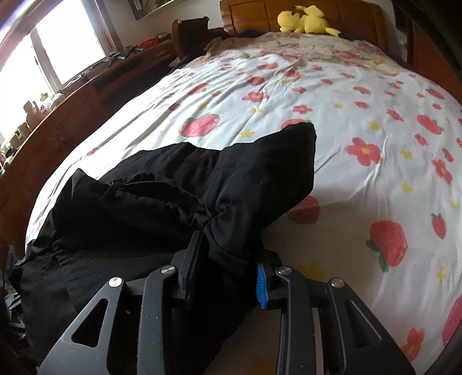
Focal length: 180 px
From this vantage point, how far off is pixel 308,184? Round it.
11 cm.

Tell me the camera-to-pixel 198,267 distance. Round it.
8 cm.

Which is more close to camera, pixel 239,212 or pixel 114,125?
Pixel 239,212.

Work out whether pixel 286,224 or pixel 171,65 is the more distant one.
Pixel 171,65.

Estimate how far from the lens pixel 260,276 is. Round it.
8 cm.

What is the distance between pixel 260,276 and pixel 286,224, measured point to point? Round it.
8 cm.

